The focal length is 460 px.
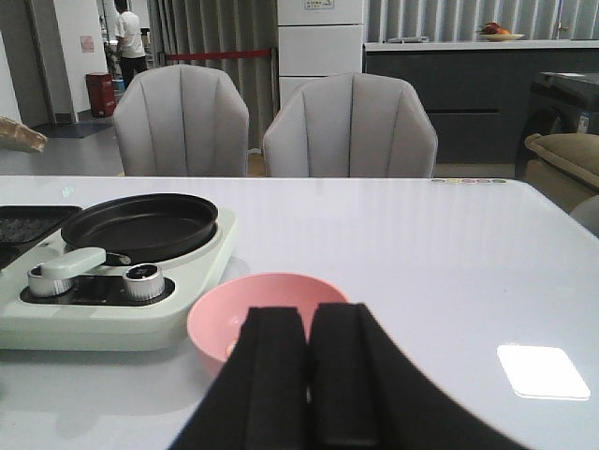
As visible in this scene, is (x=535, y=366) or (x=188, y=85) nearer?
(x=535, y=366)

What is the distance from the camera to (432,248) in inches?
23.90

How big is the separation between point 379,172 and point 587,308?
86.7 centimetres

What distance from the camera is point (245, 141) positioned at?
5.653 ft

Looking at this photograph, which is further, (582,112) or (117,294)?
(582,112)

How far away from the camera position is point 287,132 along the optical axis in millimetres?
1297

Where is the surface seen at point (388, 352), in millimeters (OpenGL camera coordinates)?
(18, -27, -89)

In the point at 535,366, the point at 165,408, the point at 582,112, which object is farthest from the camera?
the point at 582,112

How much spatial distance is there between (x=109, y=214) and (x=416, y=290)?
0.368 meters

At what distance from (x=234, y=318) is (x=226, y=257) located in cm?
11.0

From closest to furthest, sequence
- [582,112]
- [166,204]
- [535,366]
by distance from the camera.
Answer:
[535,366], [166,204], [582,112]

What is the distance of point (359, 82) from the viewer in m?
1.338

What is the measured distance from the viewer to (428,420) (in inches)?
2.75

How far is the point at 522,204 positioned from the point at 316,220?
0.339m

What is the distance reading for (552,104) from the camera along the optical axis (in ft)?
6.112

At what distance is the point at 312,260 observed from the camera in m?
0.582

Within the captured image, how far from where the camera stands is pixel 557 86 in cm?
185.0

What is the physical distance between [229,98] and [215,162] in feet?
0.828

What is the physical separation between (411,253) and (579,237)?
240 mm

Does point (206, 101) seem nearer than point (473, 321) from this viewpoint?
No

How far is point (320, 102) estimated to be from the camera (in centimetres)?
133.3

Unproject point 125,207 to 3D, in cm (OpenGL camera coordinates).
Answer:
(-21.0, 0.8, -56.9)

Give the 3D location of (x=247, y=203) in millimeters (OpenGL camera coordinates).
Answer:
(-83, 17, -775)
